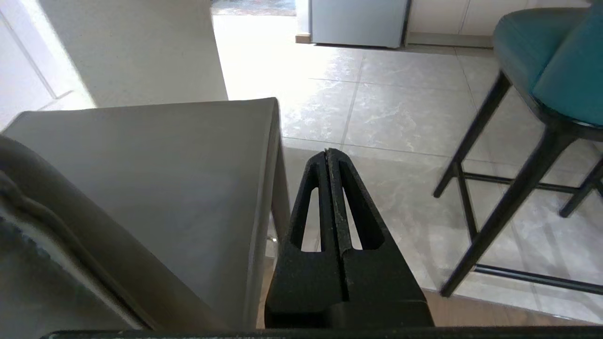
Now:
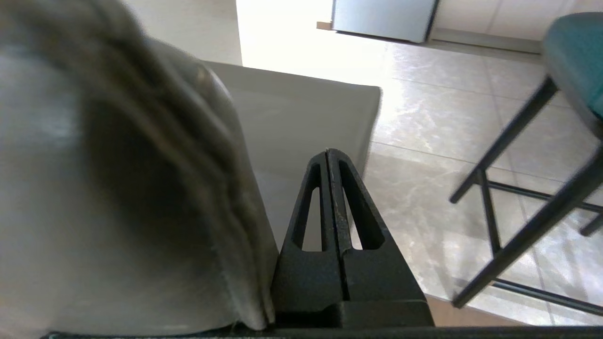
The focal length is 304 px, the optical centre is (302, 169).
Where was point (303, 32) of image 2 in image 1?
[281, 47]
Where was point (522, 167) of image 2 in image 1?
[501, 157]
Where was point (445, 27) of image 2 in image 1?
[419, 31]
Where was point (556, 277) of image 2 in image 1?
[538, 259]
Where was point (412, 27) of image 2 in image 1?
[388, 34]
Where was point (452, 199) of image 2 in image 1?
[435, 194]
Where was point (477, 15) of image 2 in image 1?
[448, 17]
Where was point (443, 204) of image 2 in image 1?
[427, 199]
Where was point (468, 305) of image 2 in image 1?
[455, 293]
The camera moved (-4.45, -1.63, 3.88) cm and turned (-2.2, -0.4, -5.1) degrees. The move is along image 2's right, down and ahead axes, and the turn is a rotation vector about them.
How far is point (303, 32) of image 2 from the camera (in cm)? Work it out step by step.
Same point in image 1: (281, 47)
Lens distortion: small
Without the rotation = (281, 47) rotated by (2.2, 0.4, 5.1) degrees = (294, 32)
Shift in x = 294 - 303 = -9 px, too small to triangulate
Depth ≈ 215.6 cm
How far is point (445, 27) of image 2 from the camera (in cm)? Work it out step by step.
Same point in image 1: (419, 31)
Lens distortion: small
Without the rotation = (419, 31) rotated by (2.2, 0.4, 5.1) degrees = (436, 28)
Shift in x = 436 - 445 = -9 px, too small to triangulate
Depth ≈ 203.3 cm
